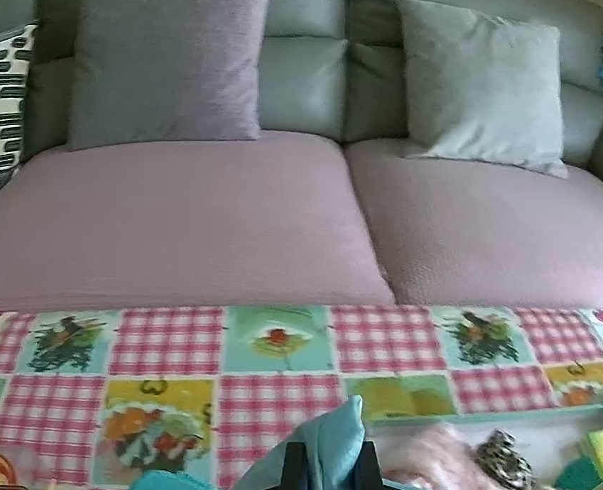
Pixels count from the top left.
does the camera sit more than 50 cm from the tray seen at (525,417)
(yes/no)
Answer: No.
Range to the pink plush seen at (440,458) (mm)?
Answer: The camera is 297 mm from the pink plush seen at (440,458).
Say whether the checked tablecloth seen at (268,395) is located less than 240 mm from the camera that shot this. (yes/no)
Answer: No.
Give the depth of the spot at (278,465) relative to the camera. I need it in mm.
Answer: 109 mm or so.
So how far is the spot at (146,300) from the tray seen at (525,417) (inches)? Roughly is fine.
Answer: It comes to 18 in.
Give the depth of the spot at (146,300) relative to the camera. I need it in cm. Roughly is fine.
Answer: Close to 52 cm.
